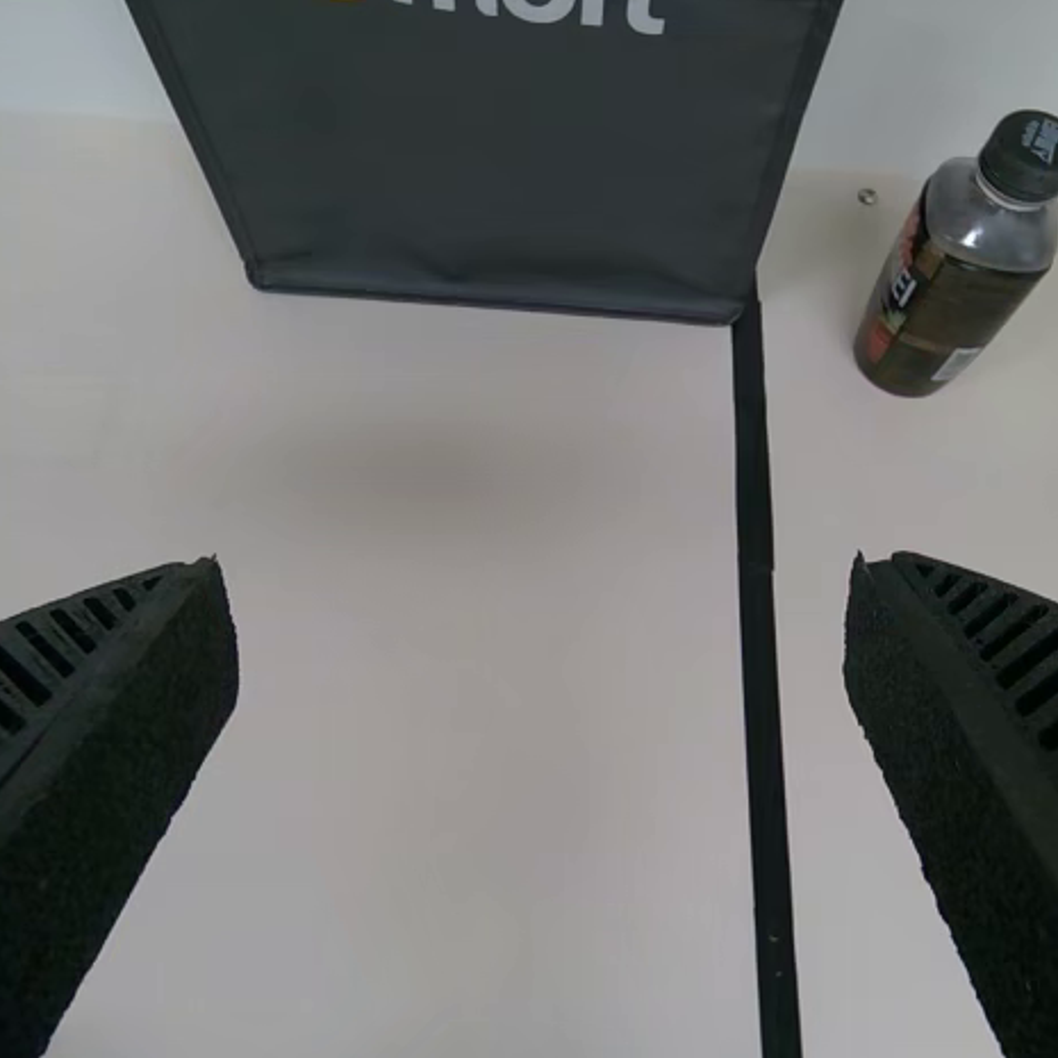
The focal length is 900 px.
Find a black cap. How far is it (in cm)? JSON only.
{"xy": [1029, 155], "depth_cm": 39.5}
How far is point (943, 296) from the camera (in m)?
0.451
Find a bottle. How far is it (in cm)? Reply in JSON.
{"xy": [979, 235], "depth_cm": 42.3}
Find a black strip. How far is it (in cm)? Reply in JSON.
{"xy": [751, 435], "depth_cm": 50.9}
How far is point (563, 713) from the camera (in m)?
0.434
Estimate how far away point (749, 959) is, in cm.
39.3
